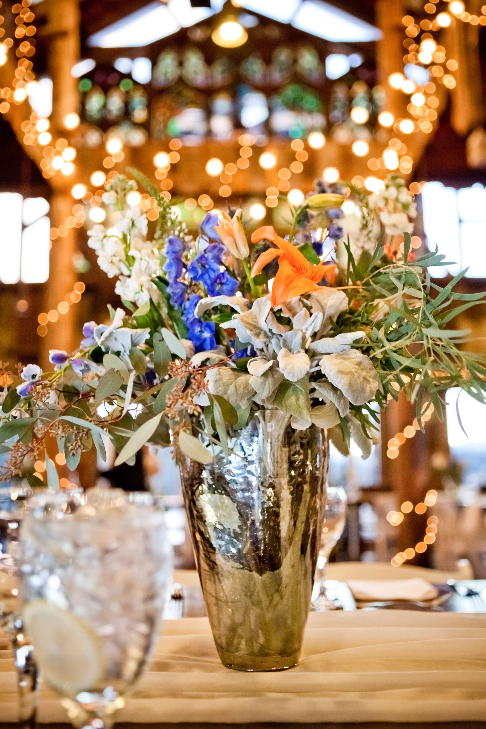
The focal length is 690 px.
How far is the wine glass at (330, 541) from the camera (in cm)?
111.3
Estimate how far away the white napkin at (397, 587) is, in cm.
118.3
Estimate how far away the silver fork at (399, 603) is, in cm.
110.0
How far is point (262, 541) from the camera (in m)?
0.670
